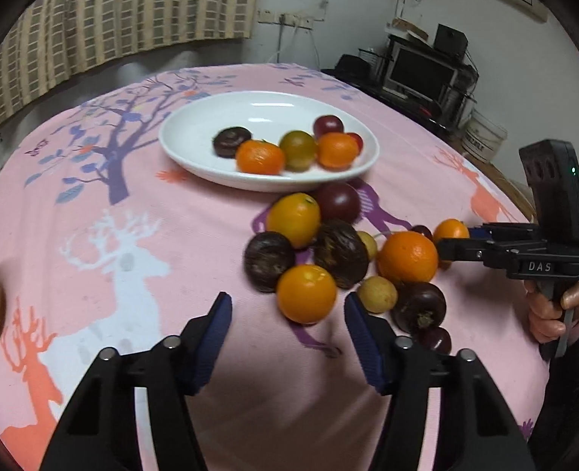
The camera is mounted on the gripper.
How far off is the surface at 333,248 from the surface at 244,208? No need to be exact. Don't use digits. Three inches
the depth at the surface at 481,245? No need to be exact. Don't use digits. Five inches
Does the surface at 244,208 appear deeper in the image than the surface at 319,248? Yep
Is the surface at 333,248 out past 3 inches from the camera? Yep
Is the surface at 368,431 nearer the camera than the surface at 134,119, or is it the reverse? The surface at 368,431
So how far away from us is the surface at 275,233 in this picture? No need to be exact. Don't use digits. Six inches
